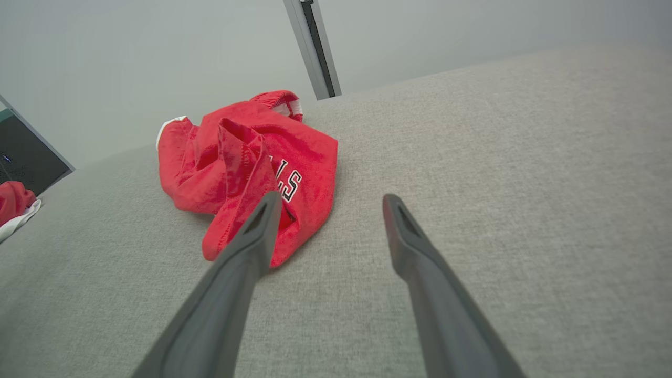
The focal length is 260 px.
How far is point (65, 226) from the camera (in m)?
0.309
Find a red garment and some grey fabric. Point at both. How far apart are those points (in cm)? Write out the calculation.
Red garment: pixel (253, 153), depth ≈ 17.6 cm
Grey fabric: pixel (516, 146), depth ≈ 19.6 cm
Offset in the image plane ≈ 19.5 cm
Depth offset = 19.6 - 17.6 = 2.0 cm
Total distance = √(offset in the image plane² + depth offset²) = √(19.5² + 2.0²) = 19.6 cm
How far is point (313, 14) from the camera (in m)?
0.587
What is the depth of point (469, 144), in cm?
21.1
